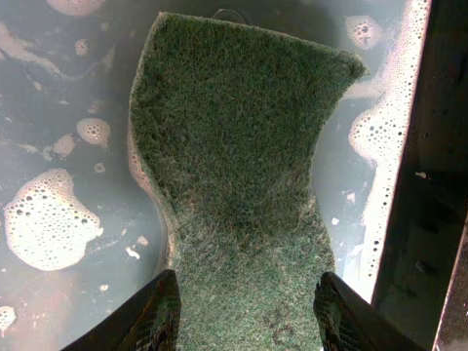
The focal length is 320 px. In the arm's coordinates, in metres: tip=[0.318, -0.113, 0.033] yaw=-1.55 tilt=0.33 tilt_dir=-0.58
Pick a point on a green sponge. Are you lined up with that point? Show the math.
Green sponge: pixel (246, 146)
Spot straight below the gripper: (237, 266)
Error right in the picture ≈ 0.003 m
Error up in the picture ≈ 0.041 m
Picture right, in the arm's axes = (cos(yaw), sin(yaw)) = (cos(-1.55), sin(-1.55)) = (0.021, -1.000)
Picture up, in the arm's axes = (-sin(yaw), cos(yaw)) = (1.000, 0.021)
Move = error right × picture right + error up × picture up = 0.003 × (0.021, -1.000) + 0.041 × (1.000, 0.021) = (0.041, -0.002) m
Goal = tip + move = (0.318, -0.113) + (0.041, -0.002) = (0.359, -0.115) m
Length of the move = √(0.041² + (-0.002)²) = 0.041 m
Lined up (within 0.02 m)? 0.041 ≥ 0.02, so no
